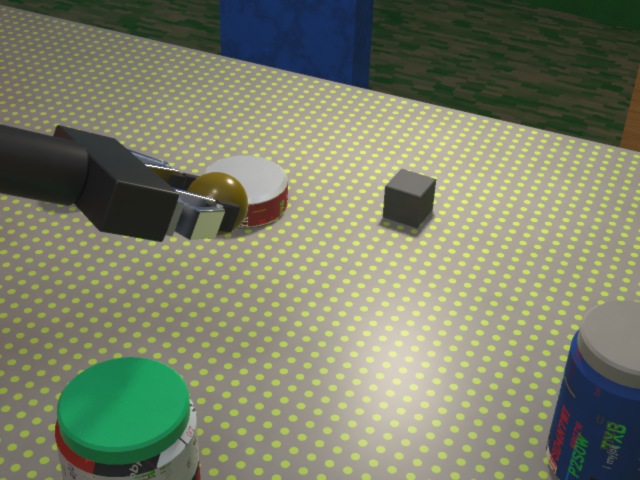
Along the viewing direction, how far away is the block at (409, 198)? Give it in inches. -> 36.4 in
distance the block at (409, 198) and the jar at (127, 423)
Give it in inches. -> 16.7 in
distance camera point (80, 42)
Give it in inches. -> 49.3 in
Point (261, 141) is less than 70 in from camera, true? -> yes
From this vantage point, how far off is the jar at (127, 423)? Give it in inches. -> 22.9 in
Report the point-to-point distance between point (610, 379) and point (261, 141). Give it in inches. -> 21.6 in
